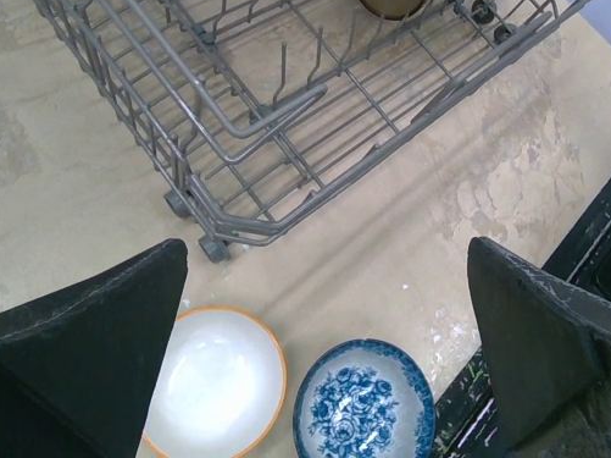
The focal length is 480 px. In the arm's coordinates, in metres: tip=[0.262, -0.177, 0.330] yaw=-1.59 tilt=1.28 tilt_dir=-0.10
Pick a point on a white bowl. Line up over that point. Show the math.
White bowl: at (217, 399)
Where the gripper would land: (249, 338)
Offset right in the image: about -0.020 m
Offset up in the image: about -0.046 m
Image right, in the arm's axes = (cos(yaw), sin(yaw)) = (cos(-1.59), sin(-1.59)) = (-0.019, -1.000)
Image up, in the arm's axes = (-sin(yaw), cos(yaw)) = (1.000, -0.019)
Move = offset right * image right + offset up * image up = -0.020 * (-0.019, -1.000) + (-0.046) * (1.000, -0.019) = (-0.046, 0.021) m
New position = tip + move = (0.262, -0.177) + (-0.046, 0.021) = (0.216, -0.156) m
Distance to move = sqrt((-0.046)^2 + 0.021^2) = 0.051 m
Lined up already (within 0.02 m)? 0.051 >= 0.02, so no
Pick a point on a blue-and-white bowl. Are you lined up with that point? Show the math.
Blue-and-white bowl: at (364, 403)
Where the gripper would land: (249, 338)
Offset right in the image: about 0.107 m
Offset up in the image: about -0.050 m
Image right, in the arm's axes = (cos(yaw), sin(yaw)) = (cos(-1.59), sin(-1.59)) = (-0.019, -1.000)
Image up, in the arm's axes = (-sin(yaw), cos(yaw)) = (1.000, -0.019)
Move = offset right * image right + offset up * image up = 0.107 * (-0.019, -1.000) + (-0.050) * (1.000, -0.019) = (-0.052, -0.106) m
New position = tip + move = (0.262, -0.177) + (-0.052, -0.106) = (0.210, -0.283) m
Distance to move = sqrt((-0.052)^2 + (-0.106)^2) = 0.118 m
Lined up (within 0.02 m)? 0.118 >= 0.02, so no
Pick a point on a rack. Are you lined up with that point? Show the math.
Rack: at (212, 17)
Where the gripper would land: (249, 338)
Offset right in the image: about -0.068 m
Offset up in the image: about 0.332 m
Image right, in the arm's axes = (cos(yaw), sin(yaw)) = (cos(-1.59), sin(-1.59)) = (-0.019, -1.000)
Image up, in the arm's axes = (-sin(yaw), cos(yaw)) = (1.000, -0.019)
Move = offset right * image right + offset up * image up = -0.068 * (-0.019, -1.000) + 0.332 * (1.000, -0.019) = (0.333, 0.062) m
New position = tip + move = (0.262, -0.177) + (0.333, 0.062) = (0.595, -0.115) m
Distance to move = sqrt(0.333^2 + 0.062^2) = 0.339 m
Lined up (within 0.02 m)? 0.339 >= 0.02, so no
